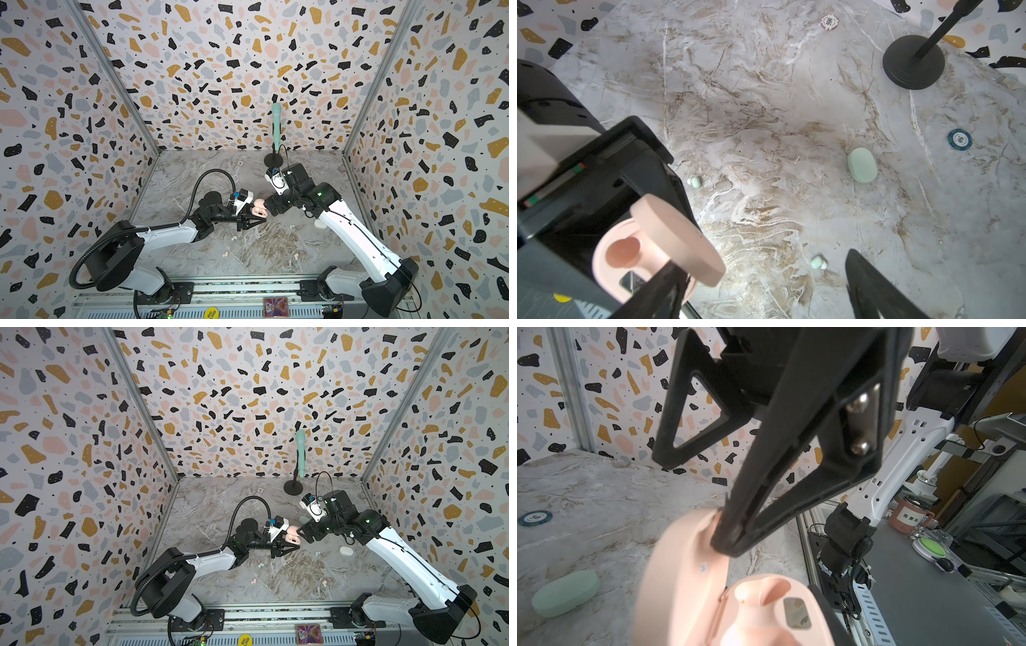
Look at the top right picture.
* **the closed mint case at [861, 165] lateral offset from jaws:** 0.171 meters right.
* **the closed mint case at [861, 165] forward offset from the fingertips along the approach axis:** 0.215 meters.
